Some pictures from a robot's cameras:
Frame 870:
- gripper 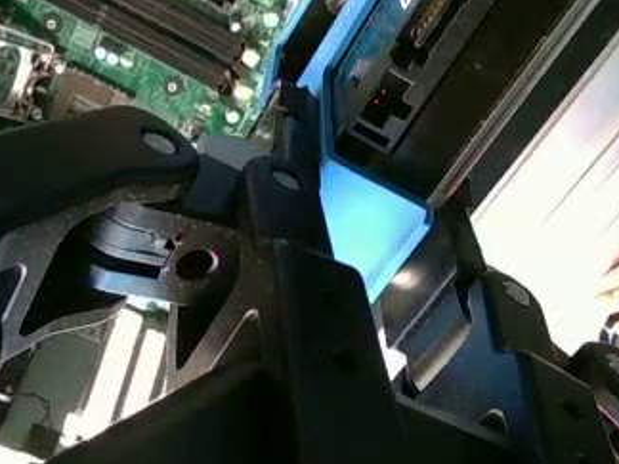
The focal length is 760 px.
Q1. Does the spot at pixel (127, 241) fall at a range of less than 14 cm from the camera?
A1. yes

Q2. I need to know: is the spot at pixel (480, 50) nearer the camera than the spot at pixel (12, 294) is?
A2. no

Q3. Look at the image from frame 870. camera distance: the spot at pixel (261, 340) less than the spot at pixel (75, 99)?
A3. yes

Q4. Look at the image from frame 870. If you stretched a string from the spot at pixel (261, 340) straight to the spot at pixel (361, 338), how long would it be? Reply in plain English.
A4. Roughly 1.2 cm in a straight line.

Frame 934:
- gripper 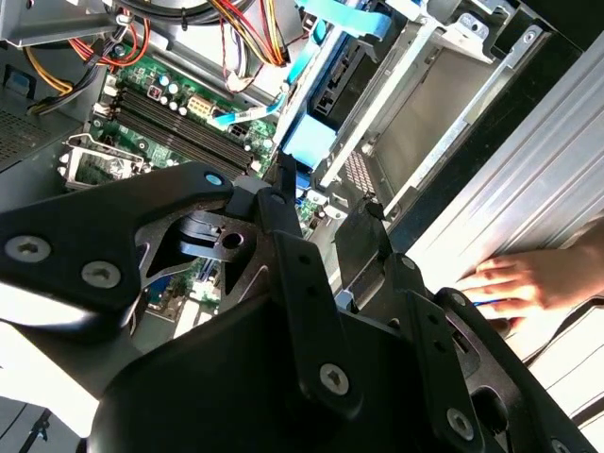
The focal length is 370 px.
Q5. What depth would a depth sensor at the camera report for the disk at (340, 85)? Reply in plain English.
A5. It's 20.2 cm away.

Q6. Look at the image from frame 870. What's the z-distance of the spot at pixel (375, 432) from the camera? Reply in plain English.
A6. Depth: 7.5 cm.

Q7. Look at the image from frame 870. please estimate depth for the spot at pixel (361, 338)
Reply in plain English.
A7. That's 8.7 cm.

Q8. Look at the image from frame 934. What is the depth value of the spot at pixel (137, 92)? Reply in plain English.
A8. 33.1 cm.

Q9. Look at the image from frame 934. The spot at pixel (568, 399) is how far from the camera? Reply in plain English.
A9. Estimated at 52.7 cm.

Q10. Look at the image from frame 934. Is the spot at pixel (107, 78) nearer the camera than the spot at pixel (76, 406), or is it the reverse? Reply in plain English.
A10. The spot at pixel (76, 406) is closest.

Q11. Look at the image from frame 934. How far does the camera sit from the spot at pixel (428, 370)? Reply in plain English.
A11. About 7.7 cm.

